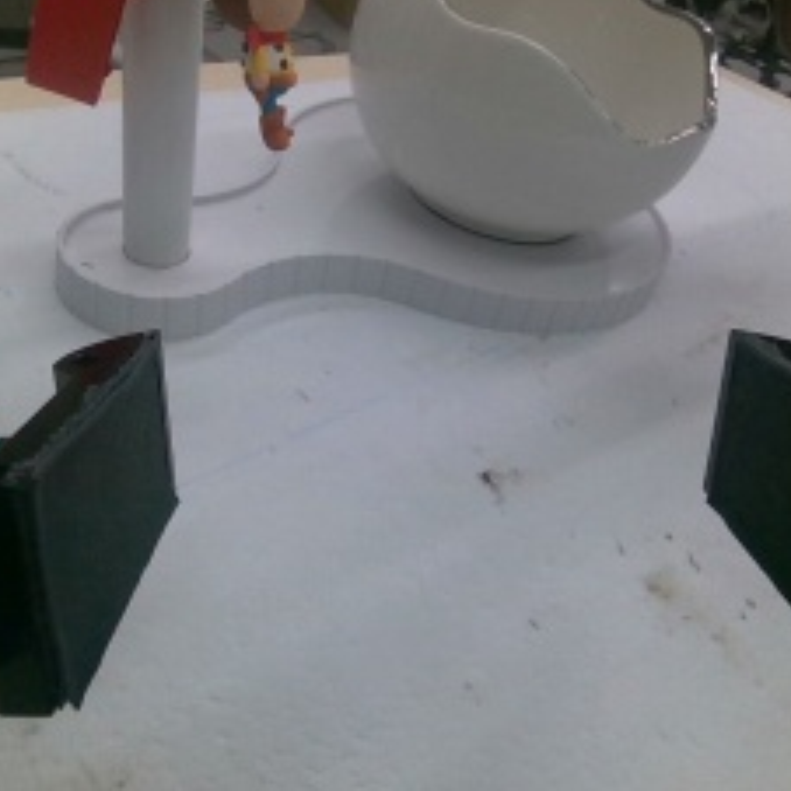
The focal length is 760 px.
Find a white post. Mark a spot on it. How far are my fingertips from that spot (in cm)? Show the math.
Where the fingertips would meet: pixel (439, 421), depth ≈ 11.4 cm
White post: pixel (159, 36), depth ≈ 19.1 cm
Forward = object depth - fingertip depth = 19.1 - 11.4 = 7.7 cm
Right of the fingertips ≈ -6.4 cm
Down from the fingertips ≈ -9.2 cm
Distance = √(forward² + right² + down²) = √(7.7² + (-6.4)² + (-9.2)²) = 13.6 cm
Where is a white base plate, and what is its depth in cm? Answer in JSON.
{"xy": [309, 222], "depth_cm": 27.0}
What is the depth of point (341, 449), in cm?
20.9
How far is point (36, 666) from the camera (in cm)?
7.0
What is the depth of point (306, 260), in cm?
25.4
